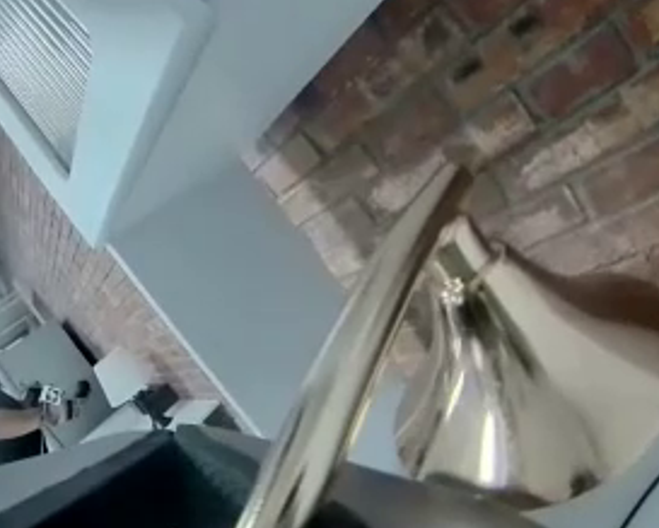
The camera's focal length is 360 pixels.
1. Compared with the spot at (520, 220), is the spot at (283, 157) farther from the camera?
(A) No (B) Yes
B
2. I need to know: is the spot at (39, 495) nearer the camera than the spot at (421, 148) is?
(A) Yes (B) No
A
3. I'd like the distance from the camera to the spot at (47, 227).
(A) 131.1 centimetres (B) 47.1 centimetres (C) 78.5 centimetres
A
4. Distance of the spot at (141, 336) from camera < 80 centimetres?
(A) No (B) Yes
A
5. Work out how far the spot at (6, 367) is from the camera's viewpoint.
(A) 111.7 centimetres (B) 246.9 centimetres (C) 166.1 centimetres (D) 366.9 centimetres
C
